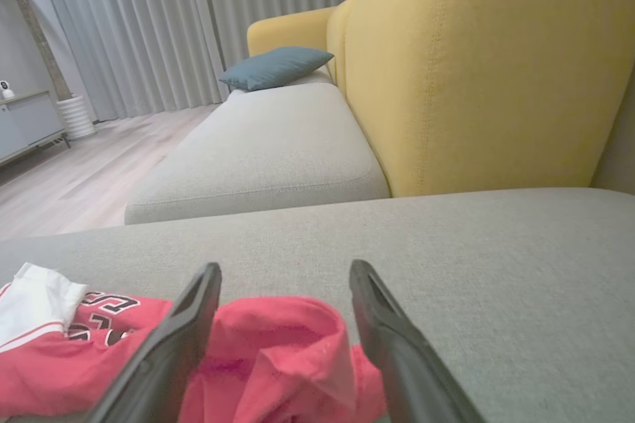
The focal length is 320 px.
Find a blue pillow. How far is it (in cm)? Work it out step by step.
Pixel: (269, 70)
Endpoints: (228, 84), (325, 51)
Size in pixels = √((325 − 228)² + (84 − 51)²) = 102 px
Physical size ≈ 52.9 cm
Depth = focal length × physical size ÷ size in pixels = 320 × 52.9 ÷ 102 = 166.0 cm
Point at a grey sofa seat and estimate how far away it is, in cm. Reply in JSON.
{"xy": [537, 276], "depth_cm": 26.8}
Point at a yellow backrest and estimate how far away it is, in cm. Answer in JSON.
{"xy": [483, 72], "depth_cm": 42.4}
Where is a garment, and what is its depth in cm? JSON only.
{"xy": [284, 390], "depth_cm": 13.2}
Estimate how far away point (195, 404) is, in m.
0.188
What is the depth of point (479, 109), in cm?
45.1
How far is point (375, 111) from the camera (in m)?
0.743
